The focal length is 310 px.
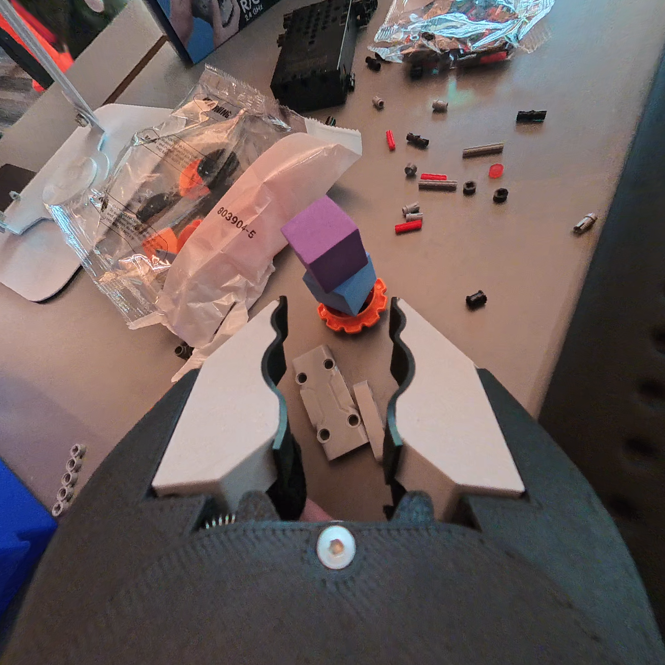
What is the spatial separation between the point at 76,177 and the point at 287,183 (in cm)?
25.9

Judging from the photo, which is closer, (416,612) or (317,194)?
(416,612)

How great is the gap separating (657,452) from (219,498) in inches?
5.51

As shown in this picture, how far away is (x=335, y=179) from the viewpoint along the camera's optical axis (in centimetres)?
20.1

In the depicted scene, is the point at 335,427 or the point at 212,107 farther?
the point at 212,107

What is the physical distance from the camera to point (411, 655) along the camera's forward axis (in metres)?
0.039

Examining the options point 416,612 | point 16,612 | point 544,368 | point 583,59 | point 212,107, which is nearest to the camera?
point 416,612

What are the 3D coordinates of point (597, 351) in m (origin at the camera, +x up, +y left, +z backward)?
(-0.008, -0.107, -0.122)

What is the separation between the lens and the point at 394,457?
0.072 metres

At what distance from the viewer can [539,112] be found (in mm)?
187

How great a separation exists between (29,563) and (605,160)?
38.5 centimetres

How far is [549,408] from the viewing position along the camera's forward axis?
0.126 metres

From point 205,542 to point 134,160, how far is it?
27.6 centimetres

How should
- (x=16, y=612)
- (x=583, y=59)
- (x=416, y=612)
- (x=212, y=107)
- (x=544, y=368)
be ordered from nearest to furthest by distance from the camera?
1. (x=416, y=612)
2. (x=544, y=368)
3. (x=16, y=612)
4. (x=583, y=59)
5. (x=212, y=107)

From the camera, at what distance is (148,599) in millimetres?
44

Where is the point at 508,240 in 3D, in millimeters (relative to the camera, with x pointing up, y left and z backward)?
(51, -98, -168)

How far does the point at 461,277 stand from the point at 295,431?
12.3cm

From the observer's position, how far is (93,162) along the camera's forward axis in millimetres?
306

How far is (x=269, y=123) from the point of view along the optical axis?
0.216 meters

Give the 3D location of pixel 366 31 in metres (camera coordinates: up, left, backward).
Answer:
(0.271, -0.031, -0.279)

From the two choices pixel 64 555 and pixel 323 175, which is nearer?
pixel 64 555

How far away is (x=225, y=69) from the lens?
1.067ft

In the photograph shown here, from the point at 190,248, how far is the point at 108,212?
0.360ft
